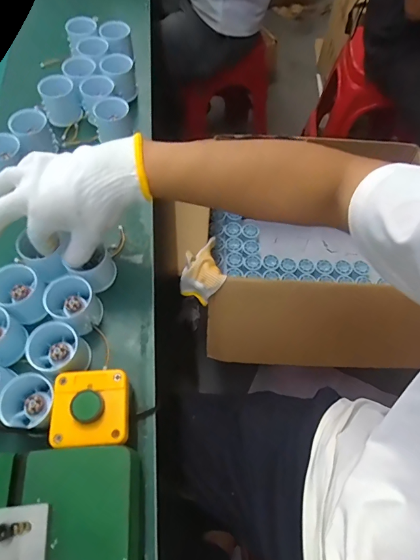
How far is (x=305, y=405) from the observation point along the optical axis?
22.84 inches

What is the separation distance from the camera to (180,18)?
3.491ft

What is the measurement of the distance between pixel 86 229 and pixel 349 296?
21.56 inches

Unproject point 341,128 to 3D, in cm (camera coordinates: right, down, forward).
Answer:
(51.9, -59.7, 148.2)

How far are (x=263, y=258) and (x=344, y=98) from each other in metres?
0.662

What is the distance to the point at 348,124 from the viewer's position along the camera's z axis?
1.426 meters

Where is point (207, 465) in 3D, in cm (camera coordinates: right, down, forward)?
(-0.4, 28.7, 57.4)

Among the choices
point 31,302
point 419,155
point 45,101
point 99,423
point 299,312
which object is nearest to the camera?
point 99,423

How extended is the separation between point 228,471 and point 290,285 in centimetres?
37.6

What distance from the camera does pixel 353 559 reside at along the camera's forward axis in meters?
0.380

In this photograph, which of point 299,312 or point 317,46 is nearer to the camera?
point 299,312

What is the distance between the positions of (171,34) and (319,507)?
119.9 cm

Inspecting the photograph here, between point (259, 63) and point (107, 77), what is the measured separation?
31.72 inches

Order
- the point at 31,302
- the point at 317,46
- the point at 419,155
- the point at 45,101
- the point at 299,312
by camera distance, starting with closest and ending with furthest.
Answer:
1. the point at 31,302
2. the point at 45,101
3. the point at 299,312
4. the point at 419,155
5. the point at 317,46

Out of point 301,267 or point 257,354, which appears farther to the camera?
point 301,267

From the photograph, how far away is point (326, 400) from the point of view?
0.561 meters

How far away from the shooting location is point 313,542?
433 millimetres

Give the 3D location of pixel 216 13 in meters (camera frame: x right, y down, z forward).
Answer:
(0.018, -0.748, 1.054)

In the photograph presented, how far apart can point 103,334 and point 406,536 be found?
36.2cm

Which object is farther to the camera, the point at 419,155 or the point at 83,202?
the point at 419,155

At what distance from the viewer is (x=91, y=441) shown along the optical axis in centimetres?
33.1

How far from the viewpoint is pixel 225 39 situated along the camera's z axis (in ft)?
3.578

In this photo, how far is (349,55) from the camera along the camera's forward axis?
1239 millimetres
